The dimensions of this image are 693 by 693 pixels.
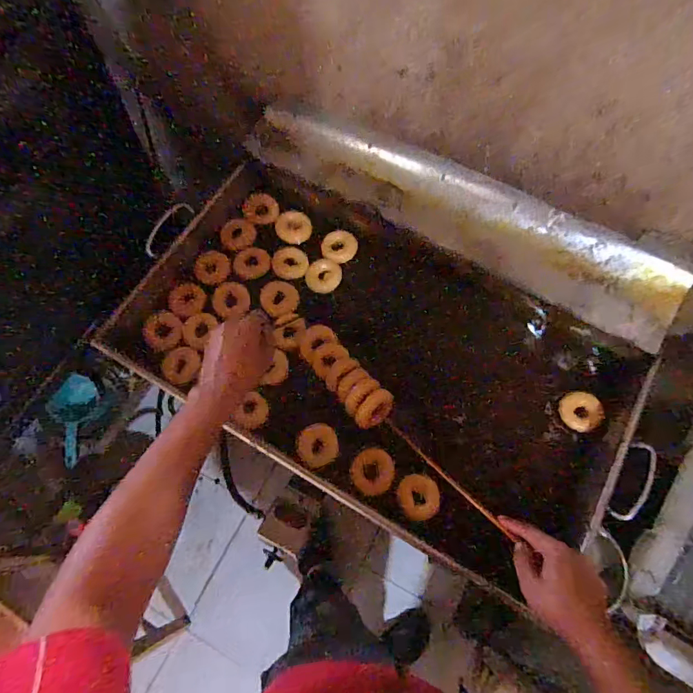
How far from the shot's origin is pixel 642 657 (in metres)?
0.64

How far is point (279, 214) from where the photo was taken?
3.036 ft

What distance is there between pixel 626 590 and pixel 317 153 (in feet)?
2.98

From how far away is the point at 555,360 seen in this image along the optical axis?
2.697 feet

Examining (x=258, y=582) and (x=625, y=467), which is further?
(x=258, y=582)

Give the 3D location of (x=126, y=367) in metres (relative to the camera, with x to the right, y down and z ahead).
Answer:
(-0.371, 0.035, 0.761)

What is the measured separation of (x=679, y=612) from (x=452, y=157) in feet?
2.65

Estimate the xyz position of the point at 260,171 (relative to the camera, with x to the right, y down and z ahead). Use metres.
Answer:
(-0.173, -0.351, 0.903)

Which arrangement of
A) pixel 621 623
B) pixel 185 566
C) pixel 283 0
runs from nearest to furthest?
pixel 621 623
pixel 283 0
pixel 185 566

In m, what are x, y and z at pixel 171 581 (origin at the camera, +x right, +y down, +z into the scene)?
(-0.527, 0.709, 1.362)

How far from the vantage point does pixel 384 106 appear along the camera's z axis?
30.80 inches

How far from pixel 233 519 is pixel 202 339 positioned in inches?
34.48

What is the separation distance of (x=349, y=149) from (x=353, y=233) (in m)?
0.15

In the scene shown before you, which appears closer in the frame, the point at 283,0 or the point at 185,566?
the point at 283,0

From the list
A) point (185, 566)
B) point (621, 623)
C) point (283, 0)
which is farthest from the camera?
point (185, 566)

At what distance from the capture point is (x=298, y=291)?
0.89 metres

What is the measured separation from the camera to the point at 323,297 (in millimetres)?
904

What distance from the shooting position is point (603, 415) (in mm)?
770

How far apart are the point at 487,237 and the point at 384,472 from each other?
1.517ft

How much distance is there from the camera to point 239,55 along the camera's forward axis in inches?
32.28

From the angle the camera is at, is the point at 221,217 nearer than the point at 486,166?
No

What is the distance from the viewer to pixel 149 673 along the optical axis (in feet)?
4.13

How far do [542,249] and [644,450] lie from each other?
36.6 centimetres
